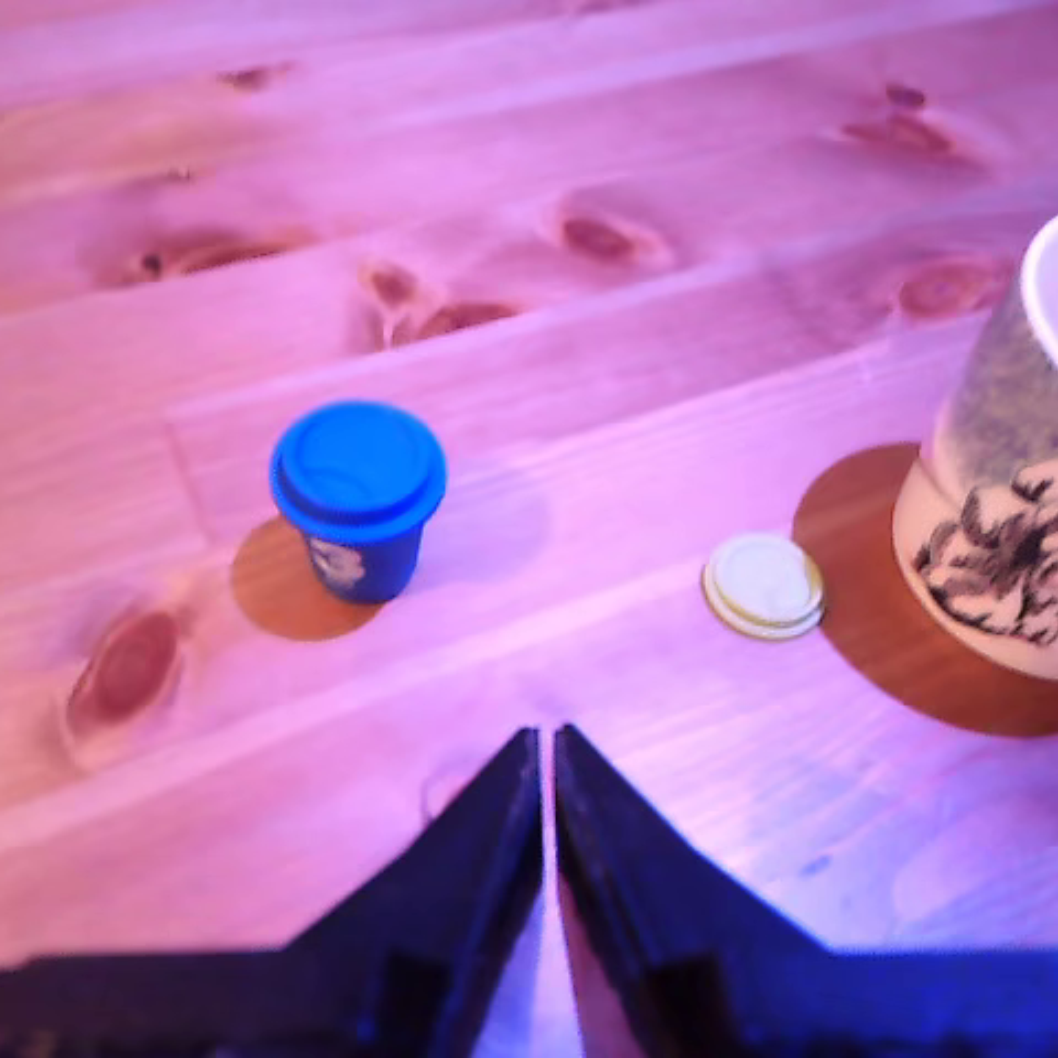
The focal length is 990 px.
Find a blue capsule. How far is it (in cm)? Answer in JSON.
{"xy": [360, 494], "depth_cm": 20.3}
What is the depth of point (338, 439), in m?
0.211
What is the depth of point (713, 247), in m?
0.317
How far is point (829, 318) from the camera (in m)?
0.303
